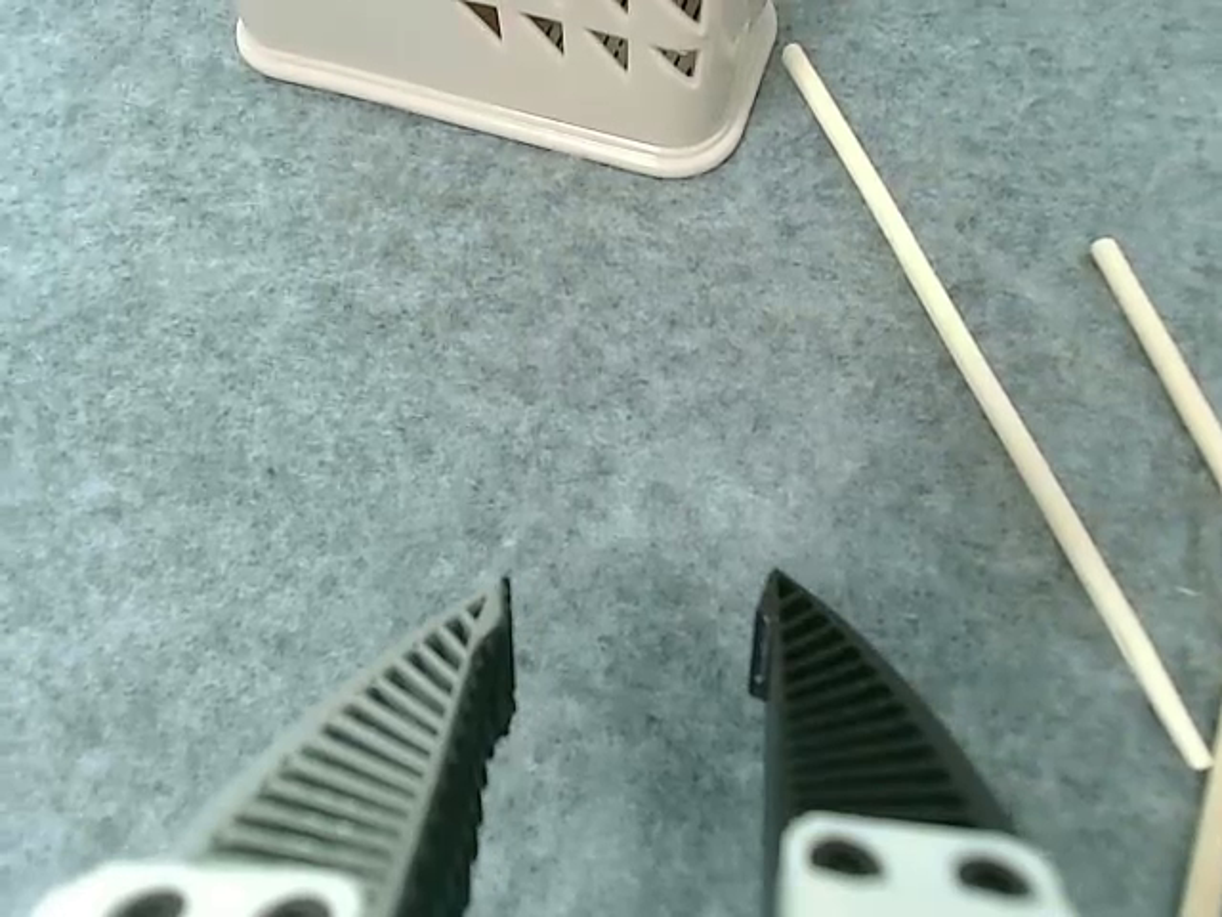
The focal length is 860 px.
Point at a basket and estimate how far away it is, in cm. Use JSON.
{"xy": [575, 106], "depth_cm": 22.2}
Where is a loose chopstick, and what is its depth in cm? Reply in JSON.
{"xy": [991, 402], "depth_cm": 20.0}
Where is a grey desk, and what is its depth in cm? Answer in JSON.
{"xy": [289, 383], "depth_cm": 20.9}
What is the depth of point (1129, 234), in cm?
21.9
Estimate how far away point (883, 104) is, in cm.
23.7
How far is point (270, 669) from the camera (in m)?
0.184
